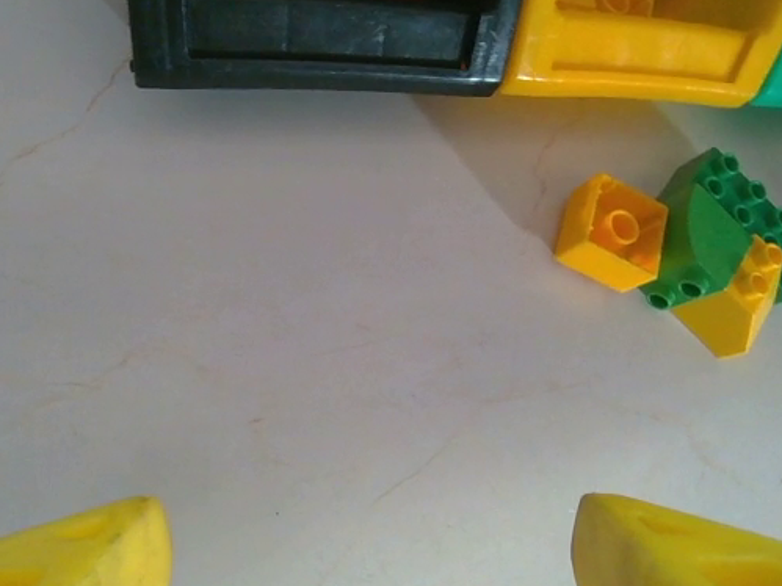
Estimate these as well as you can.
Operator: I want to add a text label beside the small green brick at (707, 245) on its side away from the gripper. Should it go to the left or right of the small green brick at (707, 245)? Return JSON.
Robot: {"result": "right"}
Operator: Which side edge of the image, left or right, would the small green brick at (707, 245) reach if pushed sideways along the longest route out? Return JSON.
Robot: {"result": "left"}
